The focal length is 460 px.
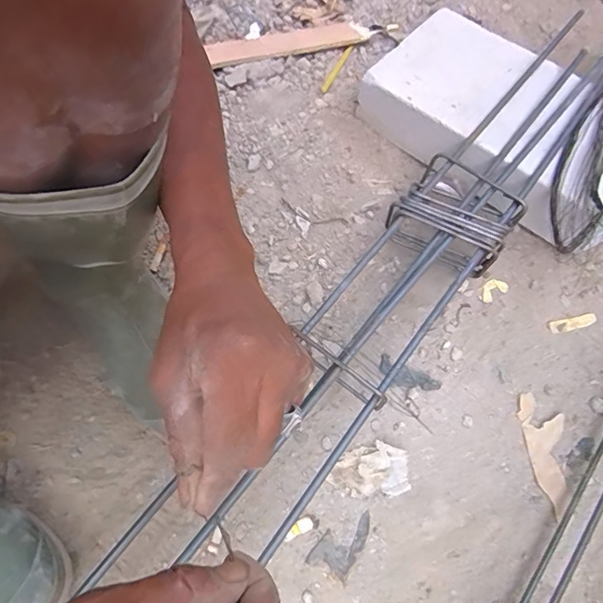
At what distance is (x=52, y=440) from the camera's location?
476 mm

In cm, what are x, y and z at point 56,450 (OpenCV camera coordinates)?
(-25.3, 15.4, 47.2)

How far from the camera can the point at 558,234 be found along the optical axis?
49.0 centimetres

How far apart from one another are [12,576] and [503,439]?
1.576 feet

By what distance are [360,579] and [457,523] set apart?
11.0 cm

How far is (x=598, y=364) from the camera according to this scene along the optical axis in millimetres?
524

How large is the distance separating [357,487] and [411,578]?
9.5cm

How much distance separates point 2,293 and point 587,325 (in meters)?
0.677

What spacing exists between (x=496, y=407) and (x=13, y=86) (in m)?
0.505

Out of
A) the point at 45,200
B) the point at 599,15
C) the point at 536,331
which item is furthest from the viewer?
the point at 599,15

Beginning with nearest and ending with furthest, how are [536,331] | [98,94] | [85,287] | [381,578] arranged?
[98,94] → [85,287] → [381,578] → [536,331]

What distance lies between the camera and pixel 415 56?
592 mm

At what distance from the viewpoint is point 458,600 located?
43.4 cm

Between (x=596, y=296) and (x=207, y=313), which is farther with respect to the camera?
(x=596, y=296)

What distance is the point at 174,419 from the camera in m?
0.228

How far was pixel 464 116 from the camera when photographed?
1.827ft

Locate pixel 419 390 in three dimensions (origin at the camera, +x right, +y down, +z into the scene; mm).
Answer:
(130, 99, 506)

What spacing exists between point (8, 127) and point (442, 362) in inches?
18.09

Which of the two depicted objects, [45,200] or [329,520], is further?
[329,520]

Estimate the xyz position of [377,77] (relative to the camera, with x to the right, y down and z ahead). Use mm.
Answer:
(98, -287, 585)

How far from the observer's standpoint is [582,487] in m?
0.472

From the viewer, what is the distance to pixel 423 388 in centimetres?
50.7

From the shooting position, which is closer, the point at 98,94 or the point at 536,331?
the point at 98,94
